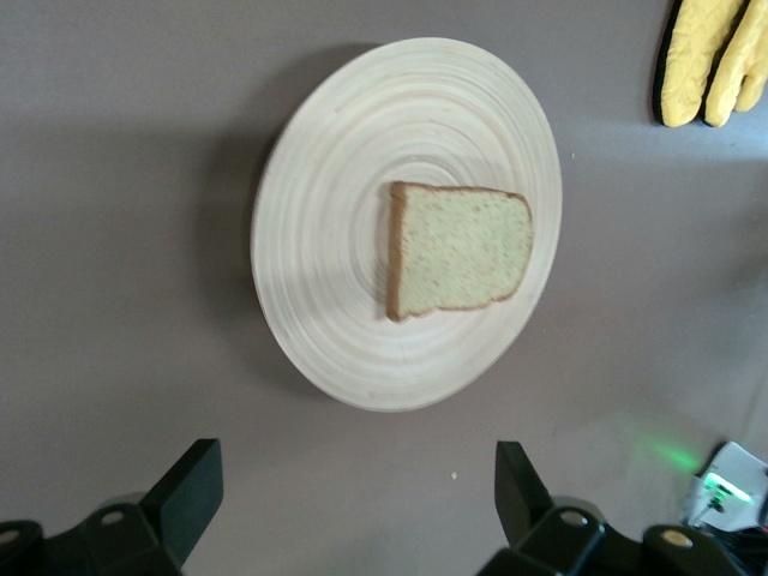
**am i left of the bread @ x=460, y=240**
yes

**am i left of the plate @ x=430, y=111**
yes

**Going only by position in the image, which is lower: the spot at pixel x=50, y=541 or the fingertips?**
the spot at pixel x=50, y=541

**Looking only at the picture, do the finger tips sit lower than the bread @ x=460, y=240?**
yes

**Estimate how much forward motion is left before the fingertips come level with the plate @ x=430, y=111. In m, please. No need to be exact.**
0.23 m

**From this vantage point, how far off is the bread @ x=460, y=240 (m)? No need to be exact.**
0.41 m

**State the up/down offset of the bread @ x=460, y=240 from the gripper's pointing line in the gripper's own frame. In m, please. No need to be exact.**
0.09 m up

